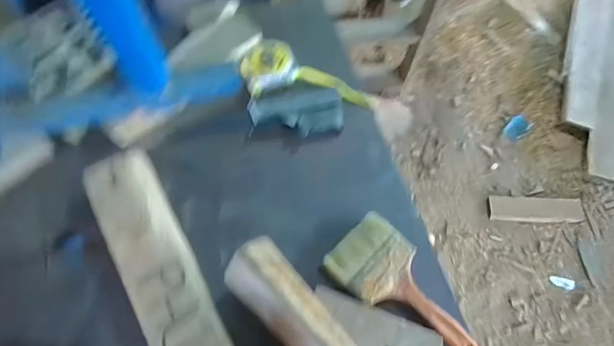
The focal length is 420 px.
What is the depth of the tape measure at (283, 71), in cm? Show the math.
Endpoints: (247, 87), (370, 98)
Actual span ≈ 17.4 cm
Span in pixels = sqrt((370 - 247)^2 + (98 - 87)^2) = 123 px
Depth = focal length * actual span / span in pixels = 420 * 17.4 / 123 = 59.4 cm
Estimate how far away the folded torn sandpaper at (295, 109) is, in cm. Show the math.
Endpoints: (248, 112), (343, 112)
Actual span ≈ 13.0 cm
Span in pixels = 343 - 248 = 95 px
Depth = focal length * actual span / span in pixels = 420 * 13.0 / 95 = 57.5 cm
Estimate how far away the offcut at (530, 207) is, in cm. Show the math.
Endpoints: (488, 208), (583, 211)
Actual span ≈ 30.6 cm
Span in pixels = sqrt((583 - 488)^2 + (211 - 208)^2) = 95 px
Depth = focal length * actual span / span in pixels = 420 * 30.6 / 95 = 135.3 cm
